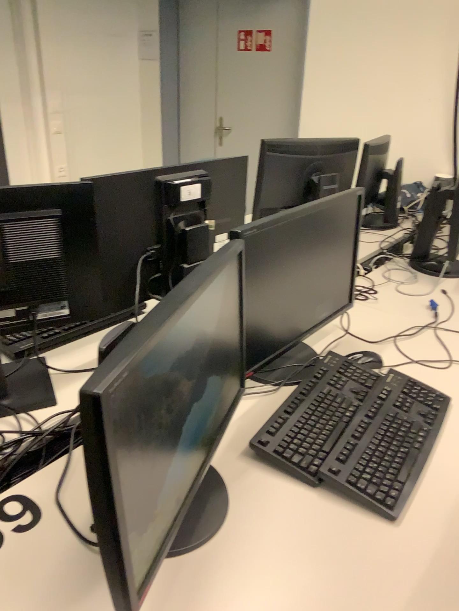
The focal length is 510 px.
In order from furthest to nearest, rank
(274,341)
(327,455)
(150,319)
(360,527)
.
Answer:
1. (274,341)
2. (327,455)
3. (360,527)
4. (150,319)

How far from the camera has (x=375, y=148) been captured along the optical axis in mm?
2484

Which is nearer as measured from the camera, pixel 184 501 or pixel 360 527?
pixel 184 501

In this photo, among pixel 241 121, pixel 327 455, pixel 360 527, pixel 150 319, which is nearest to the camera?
pixel 150 319

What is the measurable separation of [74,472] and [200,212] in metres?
0.79

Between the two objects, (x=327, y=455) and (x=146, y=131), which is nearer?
(x=327, y=455)

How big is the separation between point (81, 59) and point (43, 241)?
3.29 m

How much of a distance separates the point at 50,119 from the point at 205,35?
1382 mm

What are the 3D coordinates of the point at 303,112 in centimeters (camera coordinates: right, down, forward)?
(51, -128, 347)

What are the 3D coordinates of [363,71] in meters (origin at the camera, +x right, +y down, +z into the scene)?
(0.83, -1.40, 3.13)

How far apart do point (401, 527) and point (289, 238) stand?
65cm

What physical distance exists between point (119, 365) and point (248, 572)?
18.6 inches

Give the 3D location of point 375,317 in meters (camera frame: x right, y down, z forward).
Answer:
(0.49, 0.06, 1.69)

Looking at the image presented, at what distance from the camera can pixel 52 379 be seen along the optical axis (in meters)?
1.30

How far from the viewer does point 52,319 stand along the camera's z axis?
4.27ft

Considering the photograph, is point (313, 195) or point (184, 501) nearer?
point (184, 501)

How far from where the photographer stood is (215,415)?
3.21 ft

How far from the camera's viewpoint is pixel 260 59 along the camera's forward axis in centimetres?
377

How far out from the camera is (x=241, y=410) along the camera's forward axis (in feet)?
3.89

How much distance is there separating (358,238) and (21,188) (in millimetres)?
1786

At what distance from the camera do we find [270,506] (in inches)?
37.5

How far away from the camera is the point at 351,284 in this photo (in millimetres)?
1578

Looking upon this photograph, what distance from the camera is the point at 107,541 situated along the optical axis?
2.00 ft
